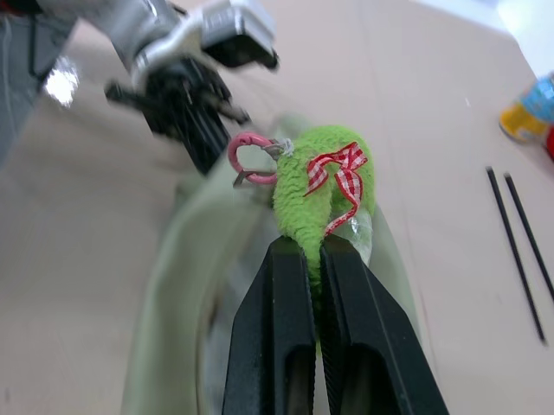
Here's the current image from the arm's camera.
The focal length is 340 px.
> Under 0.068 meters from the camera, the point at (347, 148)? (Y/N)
N
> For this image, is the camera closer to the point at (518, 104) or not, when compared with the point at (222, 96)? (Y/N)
N
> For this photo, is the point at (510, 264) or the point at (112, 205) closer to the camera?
point at (112, 205)
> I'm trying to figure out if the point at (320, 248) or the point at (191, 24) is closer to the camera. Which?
point at (320, 248)
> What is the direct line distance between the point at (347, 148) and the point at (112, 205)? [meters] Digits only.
0.244
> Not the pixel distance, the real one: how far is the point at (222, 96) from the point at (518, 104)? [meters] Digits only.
0.476
